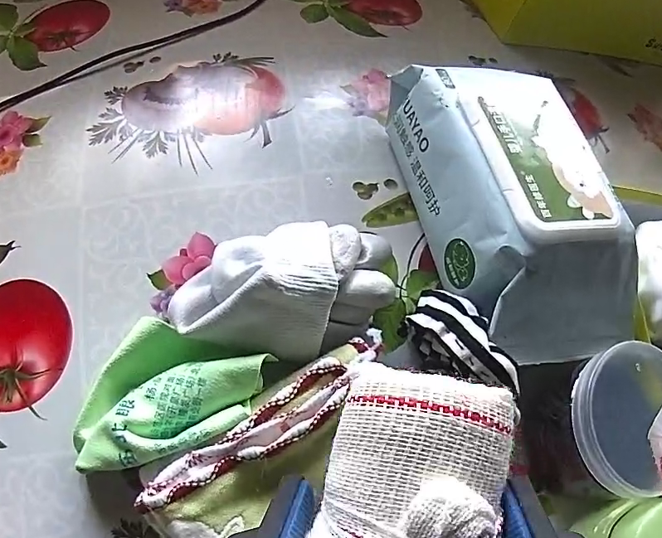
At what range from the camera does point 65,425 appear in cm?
20.5

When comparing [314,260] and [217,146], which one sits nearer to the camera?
[314,260]

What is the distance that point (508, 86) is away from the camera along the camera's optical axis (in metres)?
0.256

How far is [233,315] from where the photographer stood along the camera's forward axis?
0.197 meters

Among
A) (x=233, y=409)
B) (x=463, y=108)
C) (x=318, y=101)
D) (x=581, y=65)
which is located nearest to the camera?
(x=233, y=409)

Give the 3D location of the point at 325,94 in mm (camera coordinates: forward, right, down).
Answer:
(315, -6, -112)

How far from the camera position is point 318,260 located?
211mm

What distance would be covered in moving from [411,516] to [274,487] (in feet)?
0.350

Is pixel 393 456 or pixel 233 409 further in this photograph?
pixel 233 409

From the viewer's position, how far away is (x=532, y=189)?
216 mm

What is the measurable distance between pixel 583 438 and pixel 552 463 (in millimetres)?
37

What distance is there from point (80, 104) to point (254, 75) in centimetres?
11.4

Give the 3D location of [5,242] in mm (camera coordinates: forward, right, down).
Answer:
(240, -180, -23)

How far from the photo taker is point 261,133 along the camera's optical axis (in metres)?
0.293

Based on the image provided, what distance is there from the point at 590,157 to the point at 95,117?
28.4cm

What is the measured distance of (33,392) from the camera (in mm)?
209

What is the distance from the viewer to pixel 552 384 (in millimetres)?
230
